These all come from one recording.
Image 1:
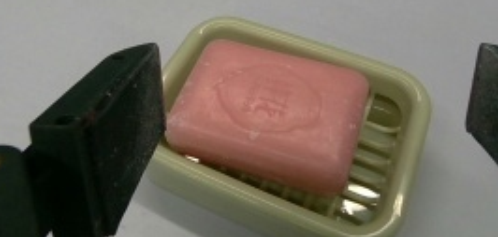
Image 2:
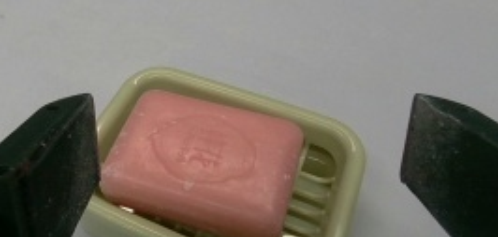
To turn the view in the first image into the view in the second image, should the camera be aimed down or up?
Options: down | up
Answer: up
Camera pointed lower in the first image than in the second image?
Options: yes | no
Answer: yes
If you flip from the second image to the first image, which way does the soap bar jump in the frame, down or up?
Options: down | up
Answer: up
